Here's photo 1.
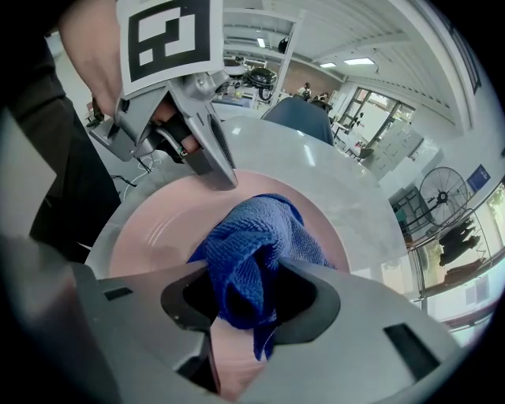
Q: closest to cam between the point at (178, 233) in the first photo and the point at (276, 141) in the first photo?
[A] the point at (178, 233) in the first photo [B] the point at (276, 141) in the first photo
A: [A] the point at (178, 233) in the first photo
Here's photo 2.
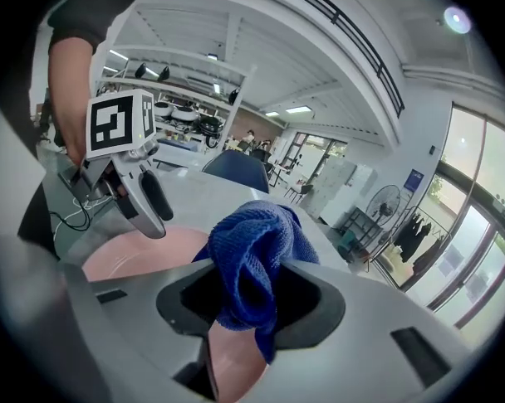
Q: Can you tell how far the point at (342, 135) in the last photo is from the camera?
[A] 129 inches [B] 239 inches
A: [A] 129 inches
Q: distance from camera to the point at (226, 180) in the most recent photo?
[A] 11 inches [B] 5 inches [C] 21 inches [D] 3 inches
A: [C] 21 inches
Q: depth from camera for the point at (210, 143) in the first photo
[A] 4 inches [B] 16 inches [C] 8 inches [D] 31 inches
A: [A] 4 inches
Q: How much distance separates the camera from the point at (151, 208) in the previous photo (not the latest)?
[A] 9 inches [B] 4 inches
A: [B] 4 inches
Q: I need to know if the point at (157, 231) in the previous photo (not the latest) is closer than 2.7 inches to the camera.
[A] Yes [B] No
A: [B] No
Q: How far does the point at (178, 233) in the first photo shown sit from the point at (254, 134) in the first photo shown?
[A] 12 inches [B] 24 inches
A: [A] 12 inches
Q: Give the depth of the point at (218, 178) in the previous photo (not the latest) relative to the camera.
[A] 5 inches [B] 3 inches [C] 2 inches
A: [A] 5 inches
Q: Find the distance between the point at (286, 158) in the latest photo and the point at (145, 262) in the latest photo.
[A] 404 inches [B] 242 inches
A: [B] 242 inches
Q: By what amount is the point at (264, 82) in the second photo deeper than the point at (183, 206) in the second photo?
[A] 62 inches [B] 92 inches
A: [B] 92 inches
